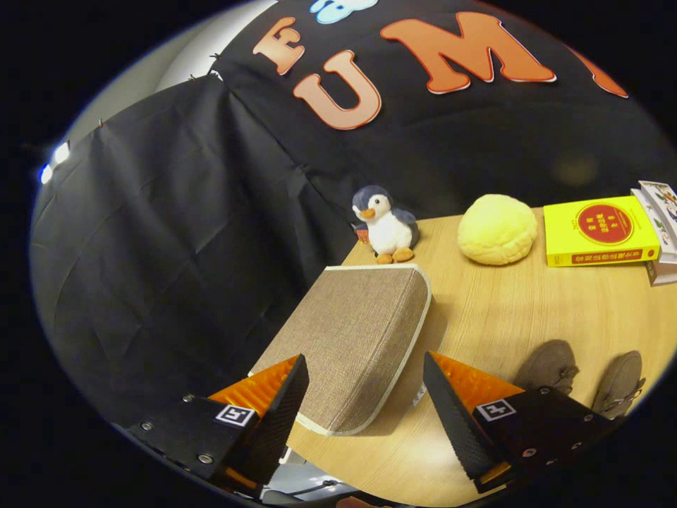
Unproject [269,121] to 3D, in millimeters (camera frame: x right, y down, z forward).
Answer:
(-333, -686, 852)

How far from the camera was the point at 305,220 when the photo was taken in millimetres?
1031

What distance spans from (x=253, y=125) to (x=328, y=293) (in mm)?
975

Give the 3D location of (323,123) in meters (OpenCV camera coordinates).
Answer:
(-0.071, -0.550, 0.730)

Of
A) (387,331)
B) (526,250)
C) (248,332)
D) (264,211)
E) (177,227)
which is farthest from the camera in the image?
(264,211)

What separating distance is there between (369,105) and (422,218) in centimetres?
49.9

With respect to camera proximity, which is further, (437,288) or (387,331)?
(437,288)

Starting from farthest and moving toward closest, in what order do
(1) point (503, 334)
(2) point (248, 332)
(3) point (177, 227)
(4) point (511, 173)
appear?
1. (2) point (248, 332)
2. (3) point (177, 227)
3. (4) point (511, 173)
4. (1) point (503, 334)

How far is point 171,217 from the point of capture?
2.300 feet

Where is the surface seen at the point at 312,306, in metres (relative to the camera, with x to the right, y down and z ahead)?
(-0.042, 0.094, 0.355)

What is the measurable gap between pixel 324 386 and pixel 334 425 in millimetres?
56

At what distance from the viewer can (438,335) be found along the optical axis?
1.104 ft

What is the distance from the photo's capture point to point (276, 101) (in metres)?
0.736

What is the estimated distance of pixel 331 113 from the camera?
0.671 m

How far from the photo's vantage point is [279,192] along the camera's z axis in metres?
0.965

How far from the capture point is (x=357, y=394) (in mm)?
199

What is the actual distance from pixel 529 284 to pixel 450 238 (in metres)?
0.259

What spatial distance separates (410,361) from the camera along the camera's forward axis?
0.879 ft

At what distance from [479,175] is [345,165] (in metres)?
0.517

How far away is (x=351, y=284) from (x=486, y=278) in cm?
27.6

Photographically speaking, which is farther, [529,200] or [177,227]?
[177,227]

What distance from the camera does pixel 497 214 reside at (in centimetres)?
34.6

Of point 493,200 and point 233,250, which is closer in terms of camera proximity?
point 493,200
